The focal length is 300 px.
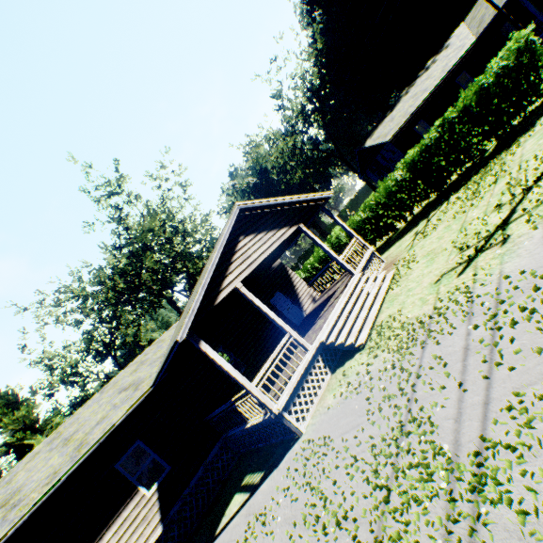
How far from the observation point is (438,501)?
12.1 ft

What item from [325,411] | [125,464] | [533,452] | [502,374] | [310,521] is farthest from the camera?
[125,464]

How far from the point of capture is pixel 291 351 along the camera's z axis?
13484mm

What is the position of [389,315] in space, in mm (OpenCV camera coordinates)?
(3804, 1447, 9532)

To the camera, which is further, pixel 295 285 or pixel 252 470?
pixel 295 285

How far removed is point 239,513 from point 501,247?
9790mm

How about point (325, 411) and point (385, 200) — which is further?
point (385, 200)

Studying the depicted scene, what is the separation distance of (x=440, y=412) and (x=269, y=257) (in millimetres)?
9307

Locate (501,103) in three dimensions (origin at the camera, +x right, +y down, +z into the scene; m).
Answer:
(9.84, -7.18, 12.84)

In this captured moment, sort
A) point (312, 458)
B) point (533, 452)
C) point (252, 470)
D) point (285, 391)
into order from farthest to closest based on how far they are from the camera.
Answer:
1. point (252, 470)
2. point (285, 391)
3. point (312, 458)
4. point (533, 452)

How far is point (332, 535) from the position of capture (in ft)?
15.6

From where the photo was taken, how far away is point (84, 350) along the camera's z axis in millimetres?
55652

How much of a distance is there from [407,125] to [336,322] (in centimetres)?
2255

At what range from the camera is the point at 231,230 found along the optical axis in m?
11.9

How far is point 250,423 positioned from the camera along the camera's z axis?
385 inches

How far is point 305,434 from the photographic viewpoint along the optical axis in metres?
8.42

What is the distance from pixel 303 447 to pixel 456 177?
51.4 ft

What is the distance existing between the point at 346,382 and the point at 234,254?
19.2 ft

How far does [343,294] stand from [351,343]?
3.23m

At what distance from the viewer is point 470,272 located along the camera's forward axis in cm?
734

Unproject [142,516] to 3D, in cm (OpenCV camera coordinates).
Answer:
(-426, 812, 981)

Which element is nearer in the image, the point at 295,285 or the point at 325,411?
the point at 325,411

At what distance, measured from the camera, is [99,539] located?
911 cm
